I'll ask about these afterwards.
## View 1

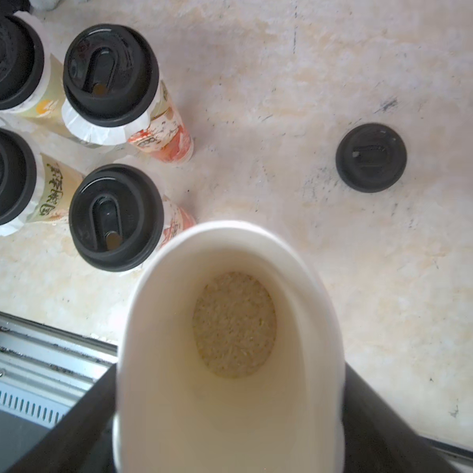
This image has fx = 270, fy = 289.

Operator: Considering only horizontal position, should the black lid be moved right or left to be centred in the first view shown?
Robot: right
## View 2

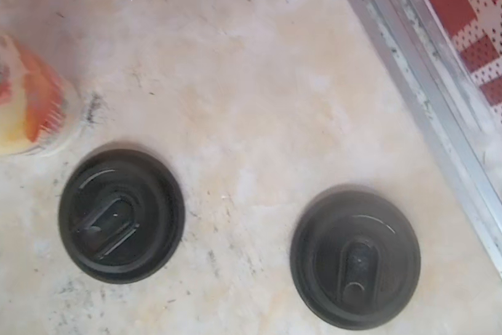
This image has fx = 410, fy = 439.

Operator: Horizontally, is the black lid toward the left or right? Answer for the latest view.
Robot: left
